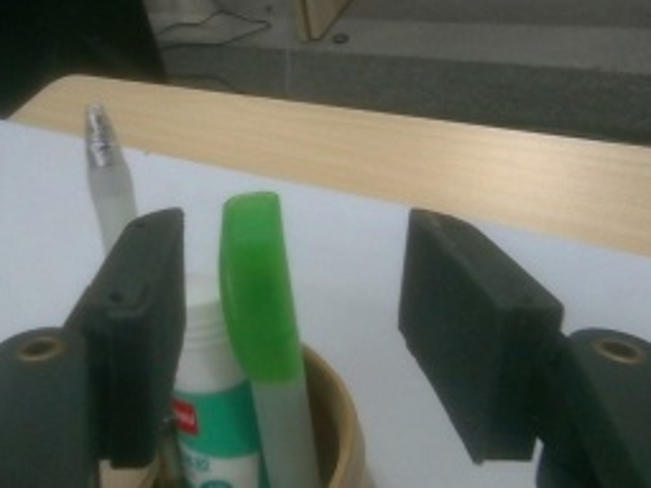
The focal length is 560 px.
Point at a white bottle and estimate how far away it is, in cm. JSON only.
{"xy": [213, 394], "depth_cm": 14.6}
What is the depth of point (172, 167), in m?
0.36
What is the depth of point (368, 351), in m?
0.24
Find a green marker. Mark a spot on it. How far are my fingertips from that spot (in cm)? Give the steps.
Where the fingertips would meet: pixel (288, 247), depth ≈ 11.2 cm
Green marker: pixel (254, 272), depth ≈ 12.2 cm
Ahead = object depth - fingertip depth = 12.2 - 11.2 = 1.0 cm
Right of the fingertips ≈ -0.7 cm
Down from the fingertips ≈ 0.6 cm
Straight-line distance = √(ahead² + right² + down²) = √(1.0² + (-0.7)² + 0.6²) = 1.4 cm
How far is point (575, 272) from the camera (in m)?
0.24
